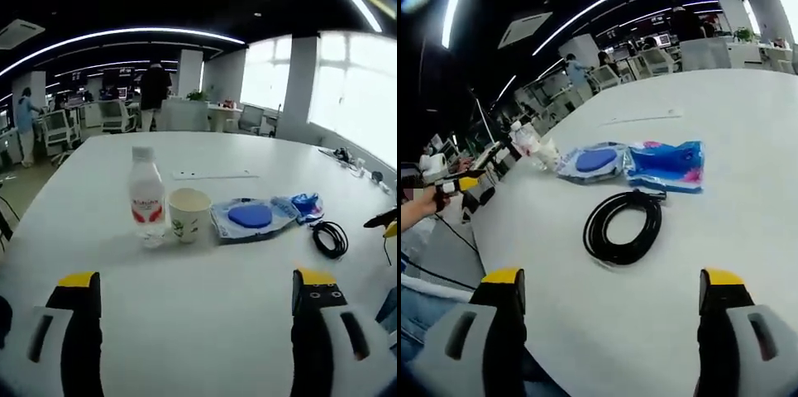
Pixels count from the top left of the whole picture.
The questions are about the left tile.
Is pixel <142, 82> more distant from the camera than 4 metres?
No.
Is the paper cup located at <189, 215> nearer the camera than the blue disc located at <250, 215>, or is it the reverse?
The paper cup.
What's the distance from my viewpoint to the thin white sheet located at <214, 174> in meters?
0.55 metres.
I need the actual distance from pixel <306, 290> to the blue disc located at <250, 215>, not the on-screen one. Use meters.
0.31 metres.
Find the distance between the table located at <199, 331> and the camera. Use meters.
0.18 metres.
Which one is less deep in the scene, pixel <60, 206> or pixel <306, 290>?
Pixel <306, 290>.
depth from camera for pixel <249, 240>
Use meters.
0.33 metres.
